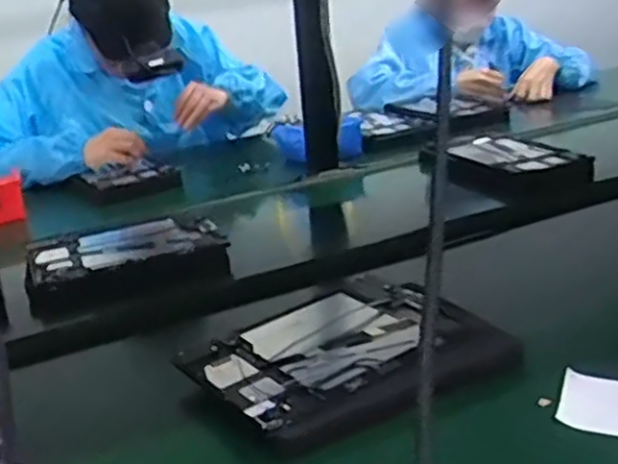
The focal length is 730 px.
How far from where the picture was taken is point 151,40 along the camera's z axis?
4.006ft

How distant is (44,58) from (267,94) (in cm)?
44.2

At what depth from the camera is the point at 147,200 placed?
3.985 feet

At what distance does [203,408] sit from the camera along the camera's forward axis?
1.962ft

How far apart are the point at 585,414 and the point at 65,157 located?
3.205ft

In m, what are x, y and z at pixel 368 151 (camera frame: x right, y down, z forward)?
(0.111, -0.151, 1.368)

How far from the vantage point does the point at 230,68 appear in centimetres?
144.3

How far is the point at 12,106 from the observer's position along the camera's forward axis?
1307 millimetres

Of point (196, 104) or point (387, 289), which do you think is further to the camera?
point (196, 104)

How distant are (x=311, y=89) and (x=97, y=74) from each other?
44.3 centimetres

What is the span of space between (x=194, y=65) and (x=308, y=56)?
0.390 m

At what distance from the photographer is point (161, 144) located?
56.41 inches

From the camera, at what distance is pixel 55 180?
4.134 feet

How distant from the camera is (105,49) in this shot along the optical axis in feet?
4.110

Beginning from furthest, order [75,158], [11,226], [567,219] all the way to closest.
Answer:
[75,158] → [11,226] → [567,219]

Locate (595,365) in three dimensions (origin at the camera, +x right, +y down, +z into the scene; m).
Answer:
(0.233, 0.109, 0.620)

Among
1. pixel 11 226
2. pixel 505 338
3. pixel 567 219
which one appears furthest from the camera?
pixel 11 226

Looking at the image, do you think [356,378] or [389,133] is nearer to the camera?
[356,378]

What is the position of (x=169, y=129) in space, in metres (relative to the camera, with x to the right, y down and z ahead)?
(-0.282, -0.207, 1.443)

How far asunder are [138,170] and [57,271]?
1.385ft

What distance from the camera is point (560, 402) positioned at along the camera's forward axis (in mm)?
566

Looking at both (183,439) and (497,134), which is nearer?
(183,439)

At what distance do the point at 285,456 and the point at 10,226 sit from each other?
76.2 centimetres
